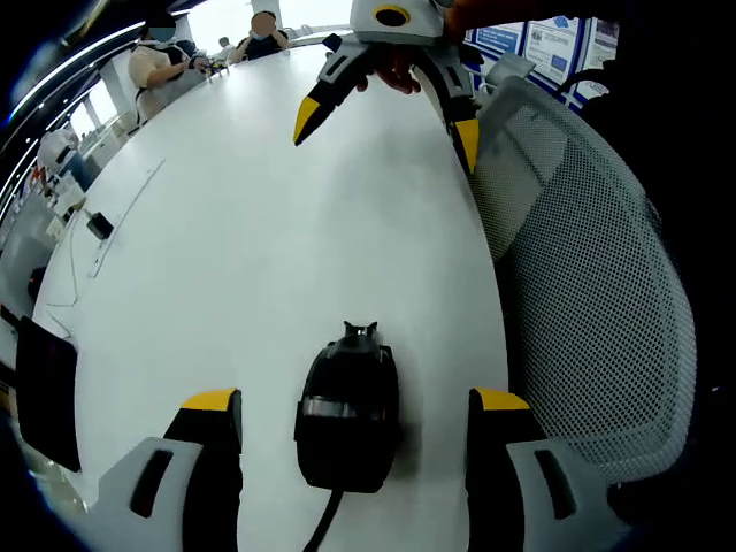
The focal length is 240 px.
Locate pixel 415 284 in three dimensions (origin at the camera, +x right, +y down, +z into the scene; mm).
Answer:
(46, 4, 214)

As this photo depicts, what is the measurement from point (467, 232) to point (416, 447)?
21.1 cm

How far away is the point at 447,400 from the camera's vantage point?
0.551 ft

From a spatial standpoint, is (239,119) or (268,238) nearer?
(268,238)

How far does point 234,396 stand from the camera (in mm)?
91

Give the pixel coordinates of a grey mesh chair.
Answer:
(598, 289)

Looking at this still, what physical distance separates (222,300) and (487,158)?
1.216 feet

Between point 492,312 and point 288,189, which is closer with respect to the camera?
point 492,312

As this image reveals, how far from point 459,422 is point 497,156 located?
12.51 inches

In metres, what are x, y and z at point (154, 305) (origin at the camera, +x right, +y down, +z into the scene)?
(-0.243, 0.029, 0.206)

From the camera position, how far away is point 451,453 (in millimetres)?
148

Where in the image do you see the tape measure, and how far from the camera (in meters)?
[347, 407], 0.084 meters

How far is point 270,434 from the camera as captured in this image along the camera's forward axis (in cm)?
15.6

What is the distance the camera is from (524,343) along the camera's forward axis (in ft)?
0.669

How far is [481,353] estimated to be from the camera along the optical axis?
18.4 centimetres

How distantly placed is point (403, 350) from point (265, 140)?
38.5 cm

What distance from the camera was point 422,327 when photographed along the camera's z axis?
0.646 feet

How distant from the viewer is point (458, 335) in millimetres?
192

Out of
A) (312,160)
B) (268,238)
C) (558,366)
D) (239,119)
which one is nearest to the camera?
(558,366)
